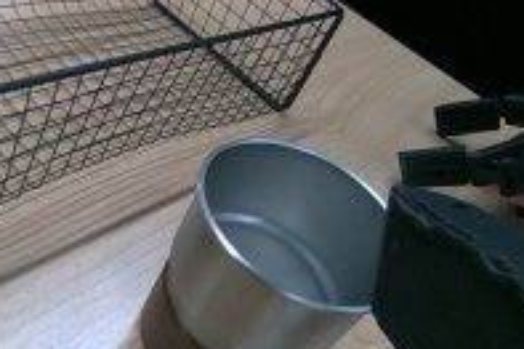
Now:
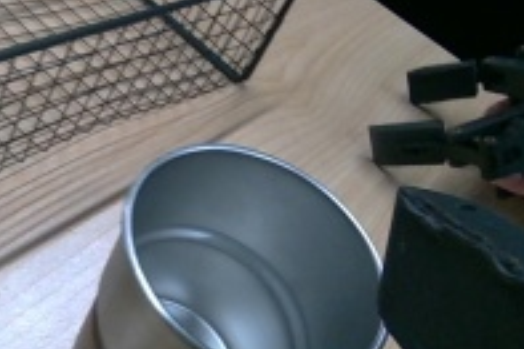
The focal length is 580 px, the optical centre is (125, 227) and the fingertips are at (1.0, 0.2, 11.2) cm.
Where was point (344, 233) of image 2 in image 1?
[373, 215]
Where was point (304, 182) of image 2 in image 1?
[341, 173]
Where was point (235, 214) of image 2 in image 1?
[280, 201]
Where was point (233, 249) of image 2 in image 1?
[277, 232]
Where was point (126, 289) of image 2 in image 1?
[202, 246]
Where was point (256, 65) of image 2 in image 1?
[296, 96]
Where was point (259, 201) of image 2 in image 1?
[301, 189]
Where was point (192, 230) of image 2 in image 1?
[244, 214]
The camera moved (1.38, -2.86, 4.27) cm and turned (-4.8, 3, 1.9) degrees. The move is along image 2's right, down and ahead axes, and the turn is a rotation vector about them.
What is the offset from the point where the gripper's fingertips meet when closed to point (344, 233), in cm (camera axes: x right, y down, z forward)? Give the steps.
Same point in image 1: (373, 215)
Lens distortion: small
Without the rotation = (373, 215) rotated by (4.8, -3, -1.9) degrees = (338, 159)
Parallax in y = 159 - 233 = -74 px
Pixels from centre = 159 - 227 = -68 px
Depth = (focal length * move down - pixels from centre * move ahead) / parallax = (580 * (-2.86) - (-68) * 4.27) / (-74) = (-1658.8 - (-290.36)) / (-74) = -1368.44 / (-74) = 18.5 cm
Right of the camera = (x - centre x) * depth / focal length = (344 - 125) * 18.5 / 580 = 7.0 cm
Down from the camera = (y - centre y) * depth / focal length = (233 - 227) * 18.5 / 580 = 0.2 cm
From the fingertips = (right, down, depth) - fingertips = (7.0, 0.2, 18.5) - (1.0, 0.2, 11.2) = (6.0, 0.0, 7.3) cm
If I closed now, would that point be between the fingertips? no
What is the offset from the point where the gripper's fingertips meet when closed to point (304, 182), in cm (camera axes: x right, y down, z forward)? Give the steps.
Same point in image 1: (341, 173)
Lens distortion: small
Without the rotation = (341, 173) rotated by (4.8, -3, -1.9) degrees = (307, 118)
Parallax in y = 118 - 182 = -64 px
Pixels from centre = 118 - 227 = -109 px
Depth = (focal length * move down - pixels from centre * move ahead) / parallax = (580 * (-2.86) - (-109) * 4.27) / (-64) = (-1658.8 - (-465.43)) / (-64) = -1193.37 / (-64) = 18.6 cm
Right of the camera = (x - centre x) * depth / focal length = (304 - 125) * 18.6 / 580 = 5.7 cm
Down from the camera = (y - centre y) * depth / focal length = (182 - 227) * 18.6 / 580 = -1.4 cm
From the fingertips = (right, down, depth) - fingertips = (5.7, -1.4, 18.6) - (1.0, 0.2, 11.2) = (4.7, -1.6, 7.4) cm
If I closed now, would that point be between the fingertips? no
